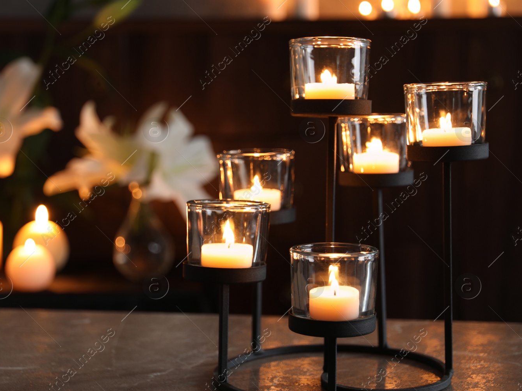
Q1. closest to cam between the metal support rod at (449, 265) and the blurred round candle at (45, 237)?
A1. It looks like the metal support rod is nearer.

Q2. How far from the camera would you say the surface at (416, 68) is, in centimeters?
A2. About 150.7 centimeters.

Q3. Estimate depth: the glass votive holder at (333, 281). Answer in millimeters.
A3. I'd say 808 millimeters.

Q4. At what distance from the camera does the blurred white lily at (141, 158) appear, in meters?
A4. Its depth is about 1.304 meters.

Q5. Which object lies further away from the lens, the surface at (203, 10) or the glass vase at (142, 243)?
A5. The surface at (203, 10) is farther.

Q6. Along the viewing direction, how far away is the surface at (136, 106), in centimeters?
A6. Somewhere near 159.1 centimeters.

